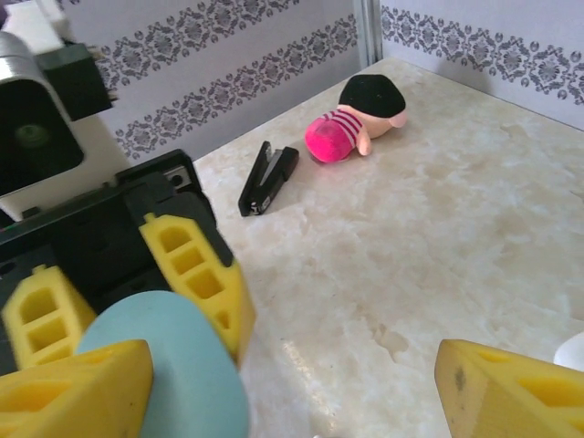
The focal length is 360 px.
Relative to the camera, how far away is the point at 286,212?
56.8 cm

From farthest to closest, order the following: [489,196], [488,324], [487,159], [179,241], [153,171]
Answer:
[487,159] → [489,196] → [488,324] → [153,171] → [179,241]

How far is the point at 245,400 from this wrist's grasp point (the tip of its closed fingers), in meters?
0.017

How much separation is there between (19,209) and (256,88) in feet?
2.229

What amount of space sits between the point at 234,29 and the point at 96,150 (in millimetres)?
622

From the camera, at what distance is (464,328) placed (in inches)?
15.11

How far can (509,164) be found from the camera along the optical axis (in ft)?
1.689

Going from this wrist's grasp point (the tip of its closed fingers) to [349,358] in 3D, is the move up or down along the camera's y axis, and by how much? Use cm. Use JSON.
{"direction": "down", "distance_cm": 11.4}

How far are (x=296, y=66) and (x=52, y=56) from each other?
0.728 meters

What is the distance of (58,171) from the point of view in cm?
12.5

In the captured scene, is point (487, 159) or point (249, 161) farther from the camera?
point (249, 161)

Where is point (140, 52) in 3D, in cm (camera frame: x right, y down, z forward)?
(-26.5, -29.7, 61.9)

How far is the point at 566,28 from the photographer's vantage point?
47.6 centimetres

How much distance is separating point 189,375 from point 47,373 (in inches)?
1.32

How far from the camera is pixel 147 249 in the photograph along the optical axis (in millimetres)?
167

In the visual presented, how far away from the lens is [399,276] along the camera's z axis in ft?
1.458

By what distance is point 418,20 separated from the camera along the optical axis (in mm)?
687

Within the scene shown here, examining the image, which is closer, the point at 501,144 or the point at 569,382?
the point at 569,382

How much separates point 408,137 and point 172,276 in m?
0.565

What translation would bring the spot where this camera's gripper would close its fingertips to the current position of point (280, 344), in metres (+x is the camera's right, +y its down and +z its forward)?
(-0.014, 0.109, 0.331)

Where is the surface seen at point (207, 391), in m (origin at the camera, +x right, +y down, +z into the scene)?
(-0.022, 0.044, 0.093)

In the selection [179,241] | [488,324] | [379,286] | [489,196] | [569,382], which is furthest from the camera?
[489,196]

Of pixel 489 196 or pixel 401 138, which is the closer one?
pixel 489 196

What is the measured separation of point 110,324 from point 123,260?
0.207ft

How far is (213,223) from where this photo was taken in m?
0.142

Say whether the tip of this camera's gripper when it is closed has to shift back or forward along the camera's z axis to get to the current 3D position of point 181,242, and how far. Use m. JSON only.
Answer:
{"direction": "forward", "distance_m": 0.049}

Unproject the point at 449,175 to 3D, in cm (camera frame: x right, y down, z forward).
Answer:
(23.4, -7.0, 53.2)
